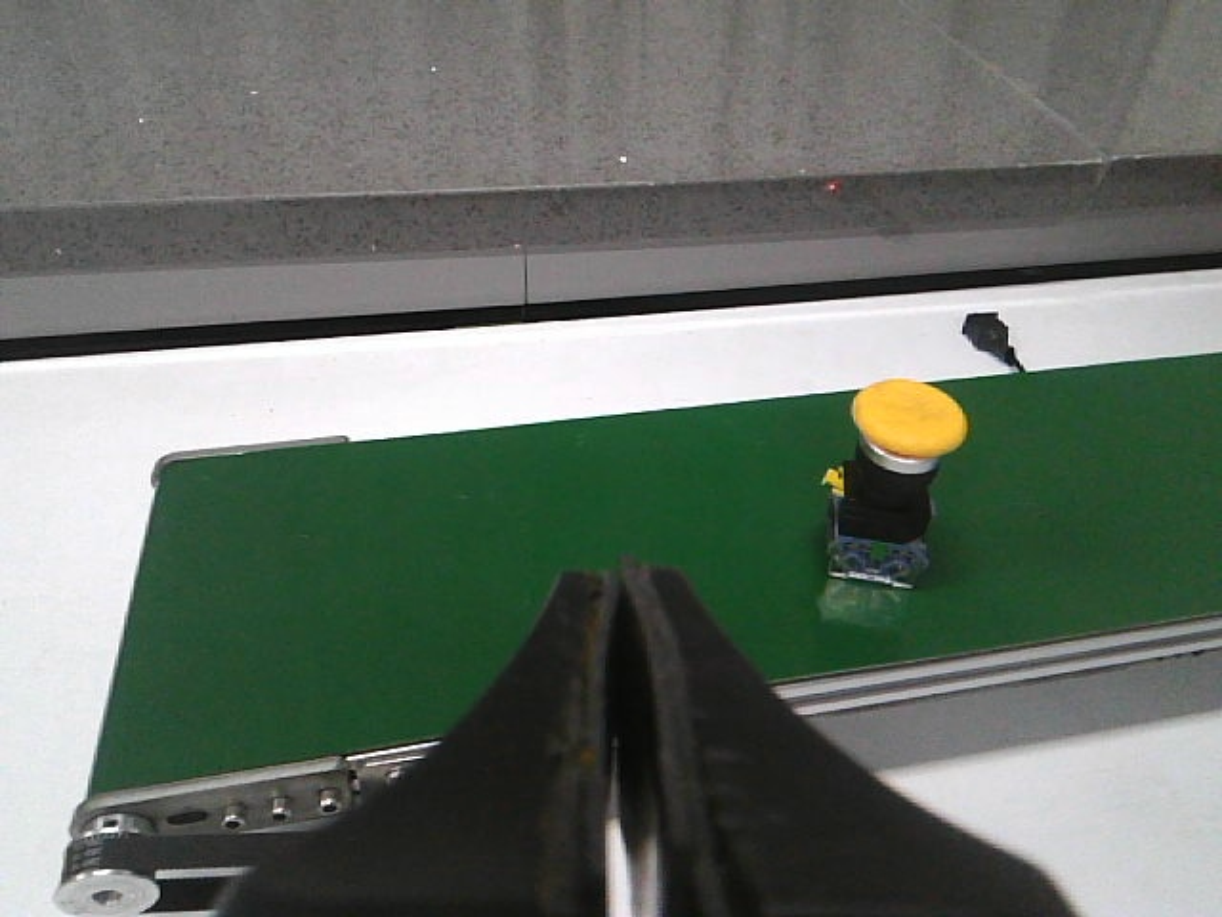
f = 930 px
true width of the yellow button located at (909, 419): 1.5 inches
